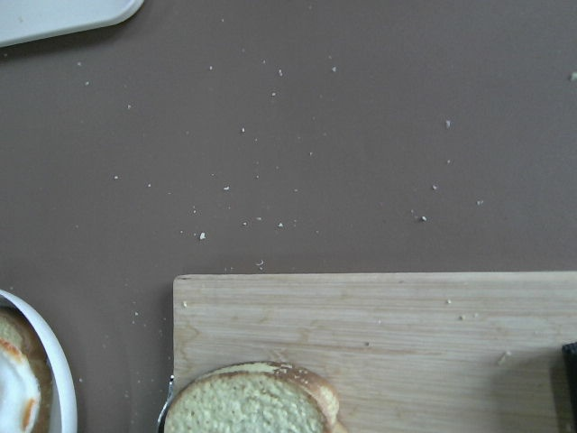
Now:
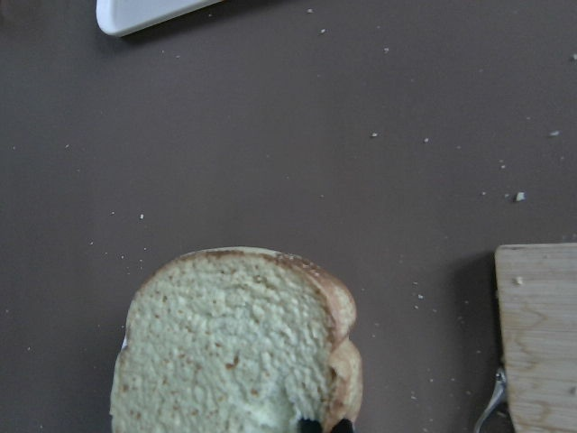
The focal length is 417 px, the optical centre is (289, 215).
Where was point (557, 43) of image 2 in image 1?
[232, 118]
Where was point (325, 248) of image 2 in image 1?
[76, 272]
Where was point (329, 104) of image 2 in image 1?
[85, 148]
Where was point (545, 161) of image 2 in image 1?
[220, 209]
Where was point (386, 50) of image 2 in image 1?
[126, 107]
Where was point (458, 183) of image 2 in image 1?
[166, 223]
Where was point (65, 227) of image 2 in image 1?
out of view
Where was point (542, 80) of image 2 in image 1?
[221, 146]
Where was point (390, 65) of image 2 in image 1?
[128, 120]
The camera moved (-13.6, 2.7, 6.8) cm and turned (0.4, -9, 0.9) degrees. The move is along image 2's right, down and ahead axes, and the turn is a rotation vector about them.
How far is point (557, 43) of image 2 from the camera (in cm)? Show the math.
In image 1: (232, 118)
Lens distortion: small
Corrected for the turn = (232, 118) rotated by (-0.4, 9, -0.9) degrees = (296, 122)
Shift in x = 296 - 557 = -261 px
Pixels from centre = 296 - 289 = 7 px
Depth = (focal length * move right - pixels from centre * move ahead) / shift = (417 * (-13.6) - 7 * 6.8) / (-261) = (-5671.2 - 47.6) / (-261) = -5718.8 / (-261) = 21.9 cm
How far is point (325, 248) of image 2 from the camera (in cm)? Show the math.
In image 1: (76, 272)
Lens distortion: small
Corrected for the turn = (76, 272) rotated by (-0.4, 9, -0.9) degrees = (154, 274)
Shift in x = 154 - 325 = -171 px
Pixels from centre = 154 - 289 = -135 px
Depth = (focal length * move right - pixels from centre * move ahead) / shift = (417 * (-13.6) - (-135) * 6.8) / (-171) = (-5671.2 - (-918)) / (-171) = -4753.2 / (-171) = 27.8 cm
